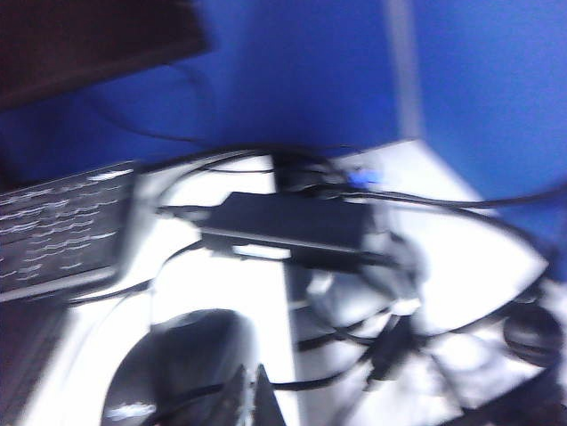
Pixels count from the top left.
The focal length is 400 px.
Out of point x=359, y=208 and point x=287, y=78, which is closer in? Point x=359, y=208.
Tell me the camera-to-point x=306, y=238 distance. About 12.0 in.
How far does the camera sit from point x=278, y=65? About 19.7 in.
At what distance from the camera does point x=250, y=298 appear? About 11.2 in.
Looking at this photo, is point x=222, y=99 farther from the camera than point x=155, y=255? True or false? True.
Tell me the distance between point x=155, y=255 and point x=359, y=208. About 7.0 in.
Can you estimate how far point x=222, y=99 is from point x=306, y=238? About 11.1 in.
